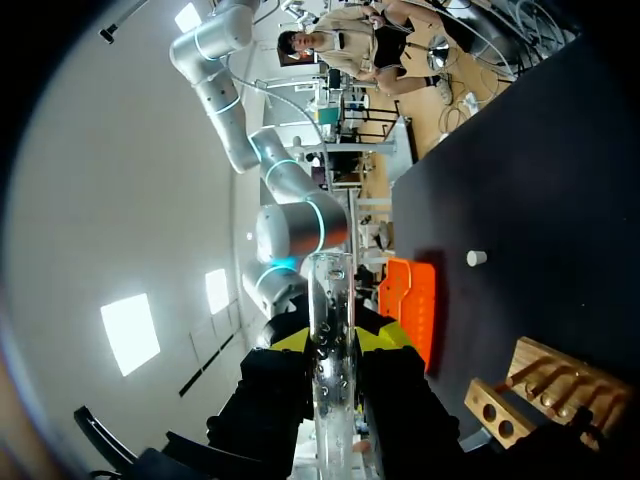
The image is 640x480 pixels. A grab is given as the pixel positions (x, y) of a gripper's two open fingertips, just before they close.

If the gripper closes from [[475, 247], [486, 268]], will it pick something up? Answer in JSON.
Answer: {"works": true}

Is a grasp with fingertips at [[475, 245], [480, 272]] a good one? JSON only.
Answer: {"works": true}

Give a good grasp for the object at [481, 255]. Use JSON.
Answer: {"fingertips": [[479, 243], [482, 272]]}

